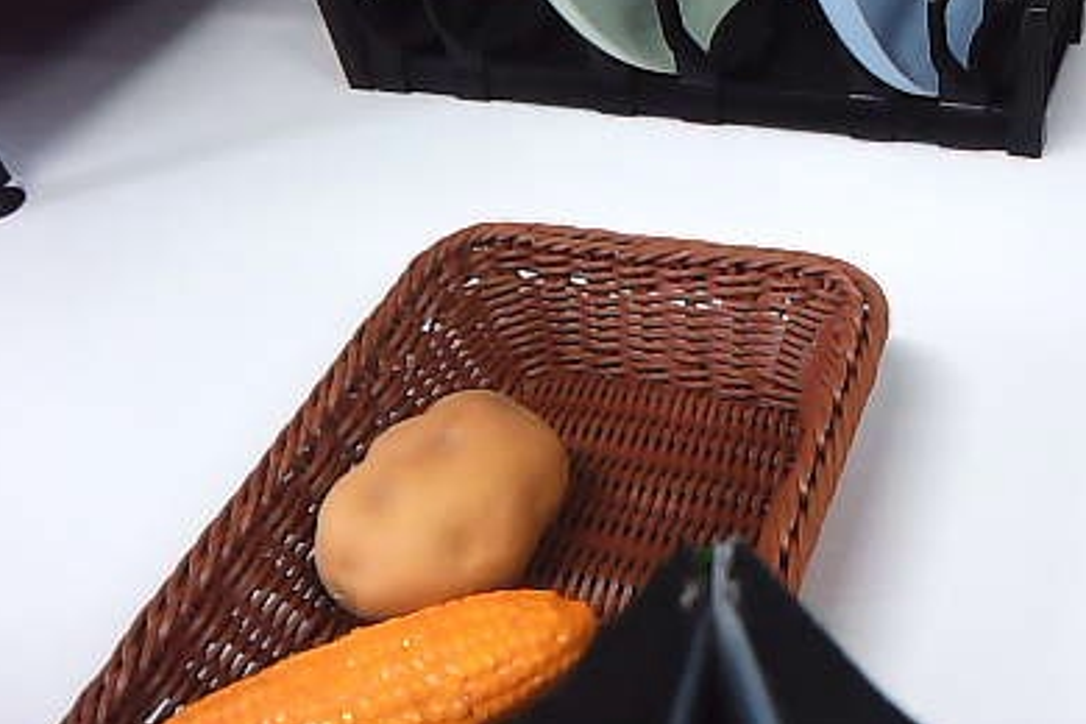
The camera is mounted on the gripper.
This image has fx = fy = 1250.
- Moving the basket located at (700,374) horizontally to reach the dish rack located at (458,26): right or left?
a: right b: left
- b: left
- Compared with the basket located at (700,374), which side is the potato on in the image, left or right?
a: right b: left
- b: left
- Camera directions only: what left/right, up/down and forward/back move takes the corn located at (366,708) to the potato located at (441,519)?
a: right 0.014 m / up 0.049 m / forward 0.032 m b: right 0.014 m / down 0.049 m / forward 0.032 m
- a: right 0.014 m / up 0.049 m / forward 0.032 m
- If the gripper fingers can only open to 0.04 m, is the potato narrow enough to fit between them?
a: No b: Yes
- a: No
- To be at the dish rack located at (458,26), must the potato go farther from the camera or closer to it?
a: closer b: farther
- b: farther
